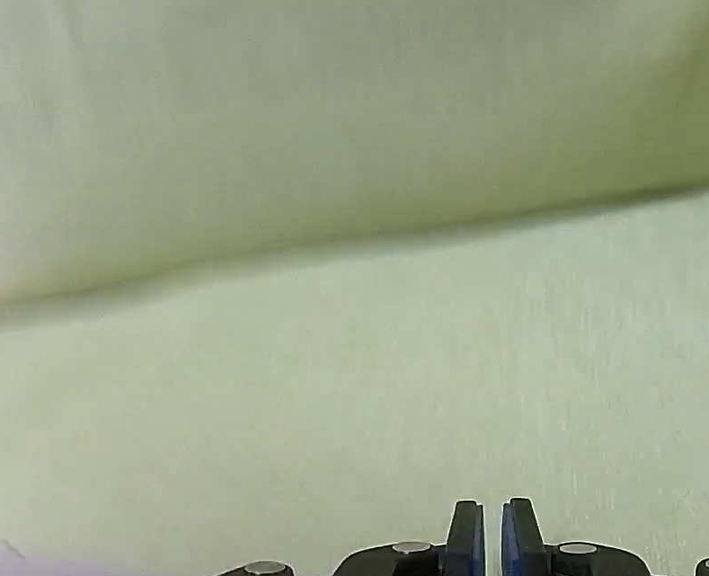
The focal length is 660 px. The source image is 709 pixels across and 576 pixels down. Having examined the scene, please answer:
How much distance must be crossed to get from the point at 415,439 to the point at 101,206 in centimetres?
34.7

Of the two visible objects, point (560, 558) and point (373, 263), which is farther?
point (373, 263)

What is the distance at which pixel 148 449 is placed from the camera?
1.059 ft

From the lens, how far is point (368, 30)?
0.380m

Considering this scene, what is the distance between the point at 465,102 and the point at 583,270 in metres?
0.123

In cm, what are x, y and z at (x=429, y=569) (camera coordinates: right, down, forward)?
(1.1, 4.3, 9.6)

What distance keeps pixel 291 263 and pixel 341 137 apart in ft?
0.343

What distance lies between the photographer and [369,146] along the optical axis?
41.9 cm

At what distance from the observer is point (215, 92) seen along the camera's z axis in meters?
0.425

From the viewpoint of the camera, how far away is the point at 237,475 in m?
0.280

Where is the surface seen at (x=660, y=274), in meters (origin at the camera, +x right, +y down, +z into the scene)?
(0.159, -0.009, 0.327)

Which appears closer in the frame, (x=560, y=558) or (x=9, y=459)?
(x=560, y=558)

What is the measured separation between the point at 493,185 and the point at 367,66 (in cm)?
10.8

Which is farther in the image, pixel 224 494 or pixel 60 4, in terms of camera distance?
pixel 60 4

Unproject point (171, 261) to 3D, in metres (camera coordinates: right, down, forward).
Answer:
(-0.142, -0.022, 0.508)

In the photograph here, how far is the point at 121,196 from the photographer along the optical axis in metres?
0.489

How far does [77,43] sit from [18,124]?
97 mm

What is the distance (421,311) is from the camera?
14.37 inches

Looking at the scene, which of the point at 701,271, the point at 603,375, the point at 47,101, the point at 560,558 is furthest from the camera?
the point at 47,101

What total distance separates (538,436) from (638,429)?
38 mm

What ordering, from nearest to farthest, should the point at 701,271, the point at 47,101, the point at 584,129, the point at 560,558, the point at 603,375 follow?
1. the point at 560,558
2. the point at 603,375
3. the point at 701,271
4. the point at 584,129
5. the point at 47,101

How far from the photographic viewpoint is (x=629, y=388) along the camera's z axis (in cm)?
25.4

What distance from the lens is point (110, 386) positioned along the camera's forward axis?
0.407 m
